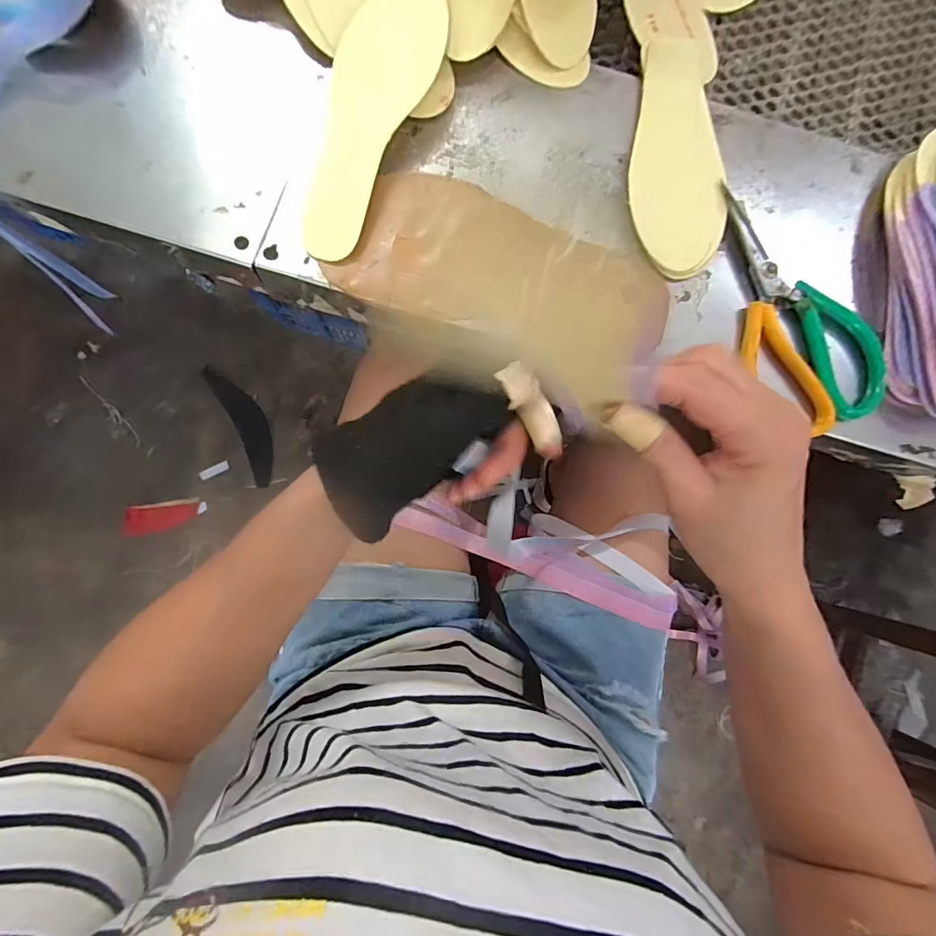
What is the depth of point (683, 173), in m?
0.337
